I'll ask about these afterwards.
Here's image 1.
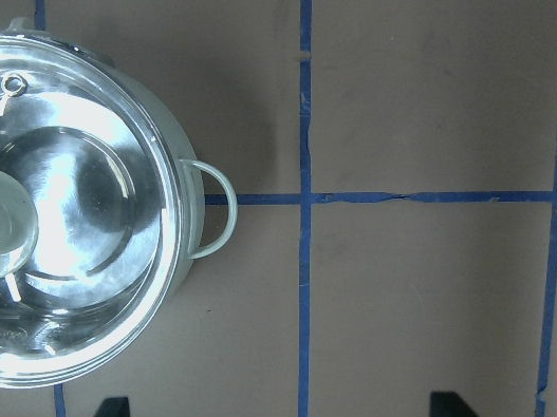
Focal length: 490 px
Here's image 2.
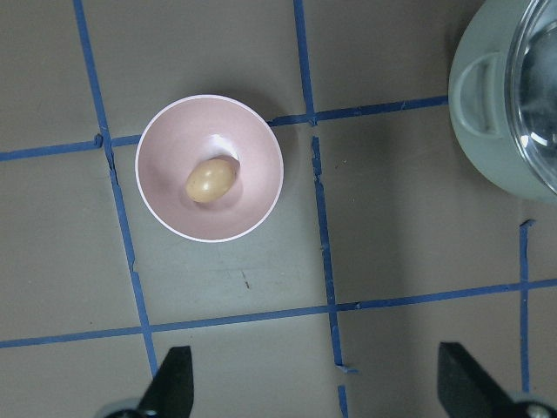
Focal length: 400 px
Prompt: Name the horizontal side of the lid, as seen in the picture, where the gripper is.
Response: left

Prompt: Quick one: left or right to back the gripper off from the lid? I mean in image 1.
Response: right

